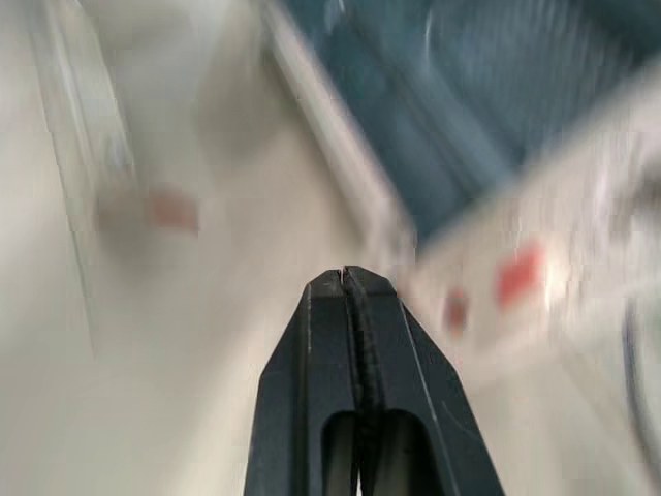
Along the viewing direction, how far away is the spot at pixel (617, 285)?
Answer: I'd say 14.1 cm.
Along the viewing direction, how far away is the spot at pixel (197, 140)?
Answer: I'd say 24.7 cm.
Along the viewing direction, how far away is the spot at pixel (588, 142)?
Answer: I'd say 14.7 cm.
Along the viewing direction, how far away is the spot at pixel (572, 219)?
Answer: I'd say 15.2 cm.
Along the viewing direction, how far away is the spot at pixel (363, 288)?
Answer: I'd say 7.9 cm.
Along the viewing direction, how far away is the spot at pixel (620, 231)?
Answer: I'd say 14.1 cm.
